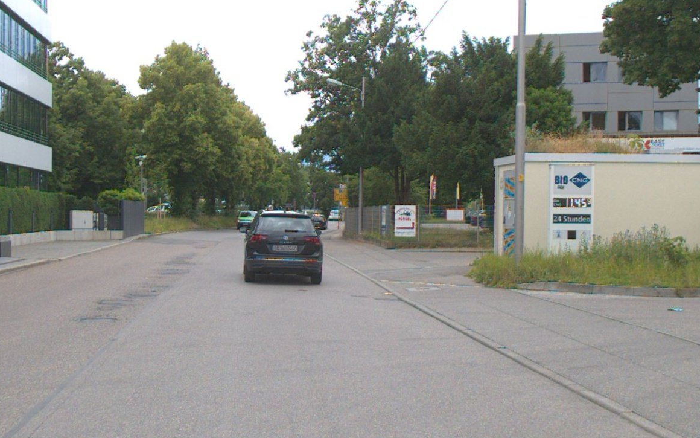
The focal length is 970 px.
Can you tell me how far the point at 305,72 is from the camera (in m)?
61.7

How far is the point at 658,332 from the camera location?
1272 centimetres

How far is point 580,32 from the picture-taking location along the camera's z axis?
66765 millimetres

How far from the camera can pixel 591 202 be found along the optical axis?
2279 cm

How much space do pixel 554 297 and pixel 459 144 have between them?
2501 cm

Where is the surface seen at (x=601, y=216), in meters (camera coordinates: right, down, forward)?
(6.26, -0.05, 24.88)

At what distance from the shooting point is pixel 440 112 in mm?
42474

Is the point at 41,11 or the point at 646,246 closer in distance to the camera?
the point at 646,246

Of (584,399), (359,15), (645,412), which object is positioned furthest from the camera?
(359,15)

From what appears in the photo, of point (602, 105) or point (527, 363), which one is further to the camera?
point (602, 105)

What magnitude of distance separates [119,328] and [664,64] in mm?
21106

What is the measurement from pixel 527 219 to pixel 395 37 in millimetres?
40936

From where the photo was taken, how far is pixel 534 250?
24.5m

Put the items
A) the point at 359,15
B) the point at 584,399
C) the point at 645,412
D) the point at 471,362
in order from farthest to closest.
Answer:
the point at 359,15 → the point at 471,362 → the point at 584,399 → the point at 645,412

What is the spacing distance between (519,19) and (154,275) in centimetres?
1028

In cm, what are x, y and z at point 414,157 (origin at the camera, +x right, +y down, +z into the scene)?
(282, -256, 4297)

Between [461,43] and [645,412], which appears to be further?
[461,43]

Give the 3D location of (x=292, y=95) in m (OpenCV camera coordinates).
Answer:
(-3.75, -7.61, 62.97)

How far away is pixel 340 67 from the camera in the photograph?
6329 cm

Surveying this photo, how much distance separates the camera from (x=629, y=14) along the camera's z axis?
2922cm

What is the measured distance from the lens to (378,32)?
61.5 meters

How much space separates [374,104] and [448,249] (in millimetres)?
13942

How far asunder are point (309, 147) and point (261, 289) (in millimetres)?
43906
